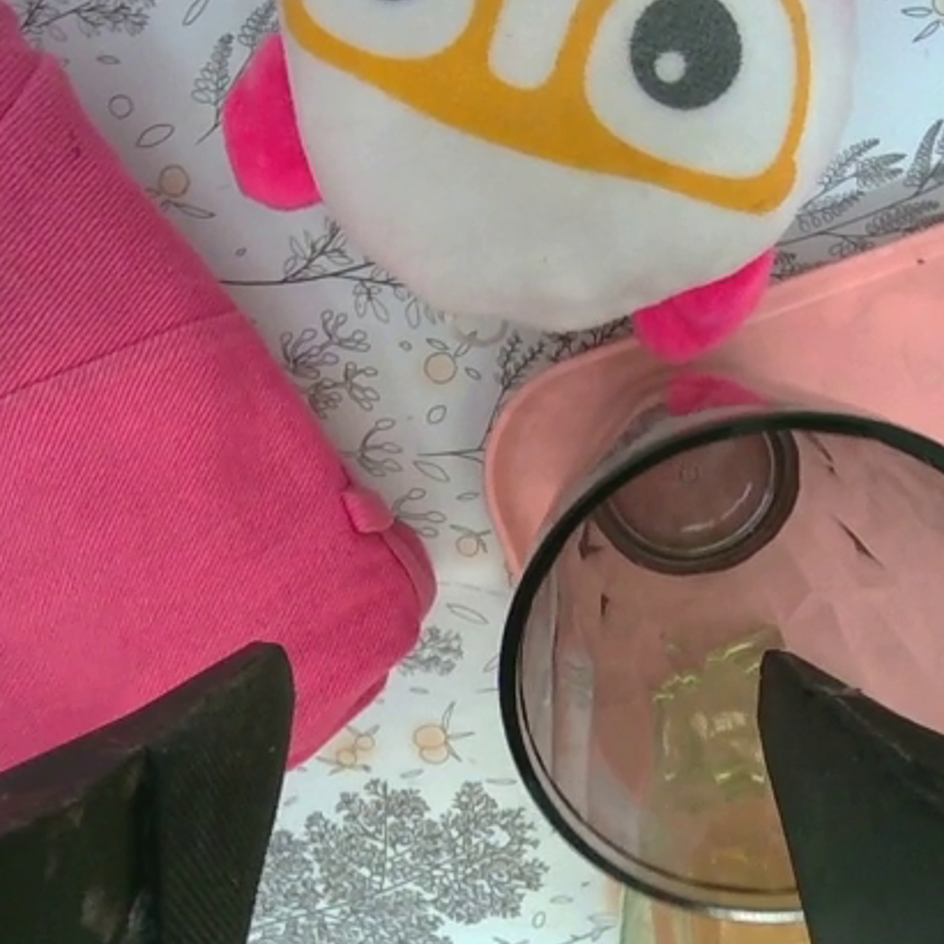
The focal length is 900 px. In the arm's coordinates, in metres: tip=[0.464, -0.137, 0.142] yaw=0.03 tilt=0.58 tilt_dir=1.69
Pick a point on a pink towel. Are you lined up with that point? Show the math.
Pink towel: pixel (65, 486)
Where the gripper would land: (521, 665)
Gap right in the picture ≈ -0.112 m
Gap up in the picture ≈ 0.015 m
Picture right, in the arm's axes = (cos(yaw), sin(yaw)) = (cos(0.03), sin(0.03)) = (1.000, 0.030)
Picture up, in the arm's axes = (-sin(yaw), cos(yaw)) = (-0.030, 1.000)
Move = gap right · picture right + gap up · picture up = -0.112 · (1.000, 0.030) + 0.015 · (-0.030, 1.000) = (-0.112, 0.012) m
Goal = tip + move = (0.464, -0.137) + (-0.112, 0.012) = (0.352, -0.125) m
Length of the move = √((-0.112)² + 0.012²) = 0.113 m
Lined up (within 0.02 m)? 0.113 ≥ 0.02, so no
